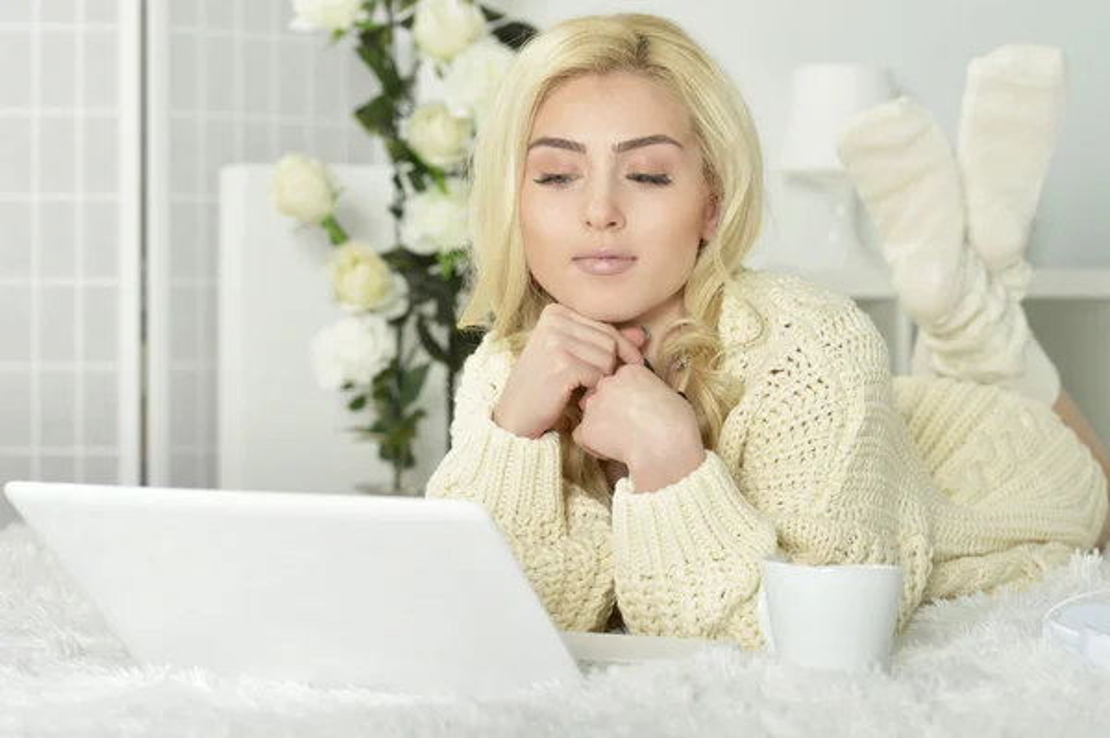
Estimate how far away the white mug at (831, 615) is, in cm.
111.5
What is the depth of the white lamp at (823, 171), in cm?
319.9
